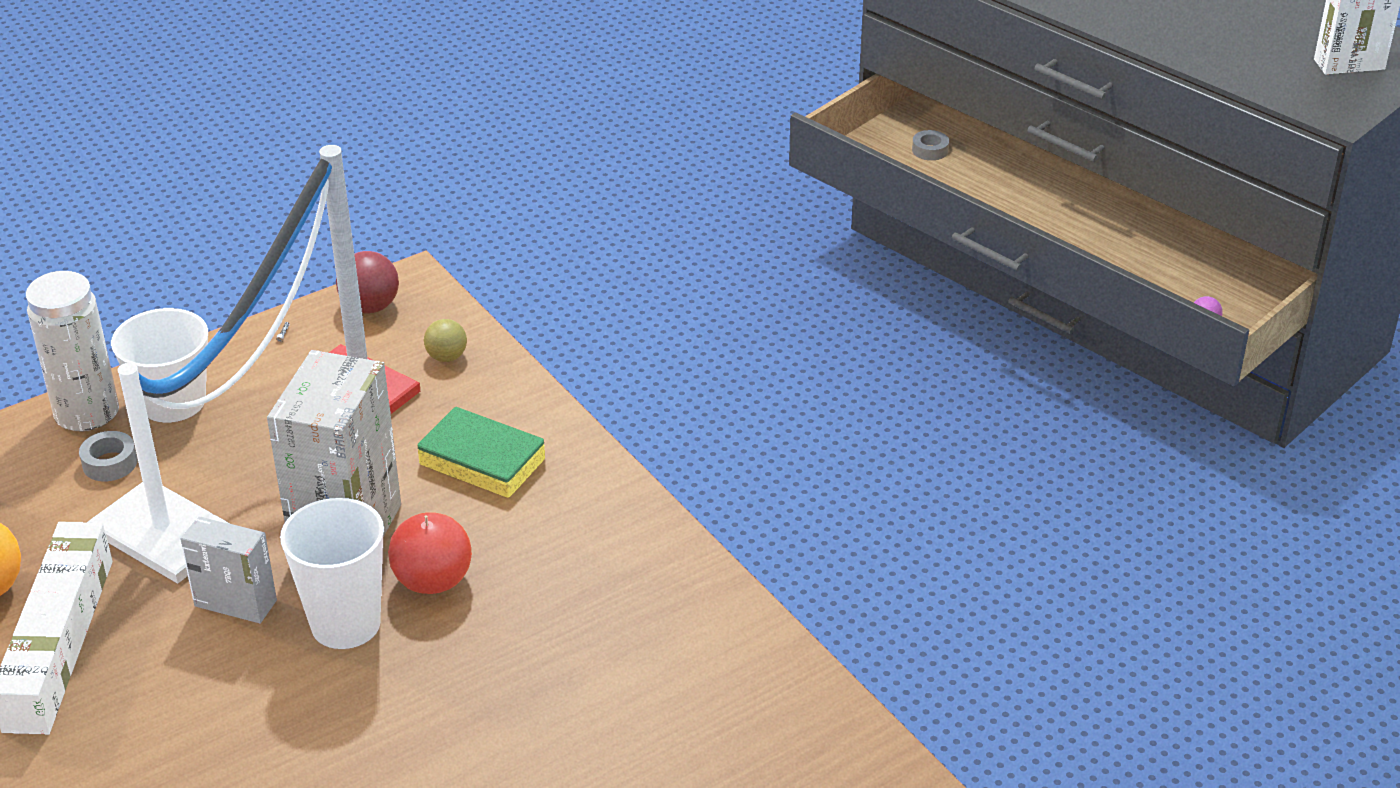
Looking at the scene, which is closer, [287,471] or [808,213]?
[287,471]

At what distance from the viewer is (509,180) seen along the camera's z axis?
358.1 cm

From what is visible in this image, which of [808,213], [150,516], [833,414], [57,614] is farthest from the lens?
[808,213]

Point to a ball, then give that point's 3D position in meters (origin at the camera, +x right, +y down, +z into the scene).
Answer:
[445,340], at (-0.250, -0.053, 2.114)

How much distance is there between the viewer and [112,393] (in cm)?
205.7

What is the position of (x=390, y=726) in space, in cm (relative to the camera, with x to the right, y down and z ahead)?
(-25.5, 27.4, 177.0)

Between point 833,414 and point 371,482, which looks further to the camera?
point 833,414

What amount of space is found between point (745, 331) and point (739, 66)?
0.78 metres

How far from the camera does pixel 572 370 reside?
10.465ft

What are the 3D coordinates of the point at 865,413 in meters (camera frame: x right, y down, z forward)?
(0.240, 0.028, 3.112)

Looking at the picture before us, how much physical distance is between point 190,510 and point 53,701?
24.4 centimetres

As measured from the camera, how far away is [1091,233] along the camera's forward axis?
3.09 metres

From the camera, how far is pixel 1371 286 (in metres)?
3.02

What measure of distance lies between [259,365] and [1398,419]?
1738 millimetres

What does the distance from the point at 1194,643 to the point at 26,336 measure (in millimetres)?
1776

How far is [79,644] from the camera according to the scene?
183.4 cm

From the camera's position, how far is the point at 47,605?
181.1 centimetres

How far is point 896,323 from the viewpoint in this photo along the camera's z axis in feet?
10.75
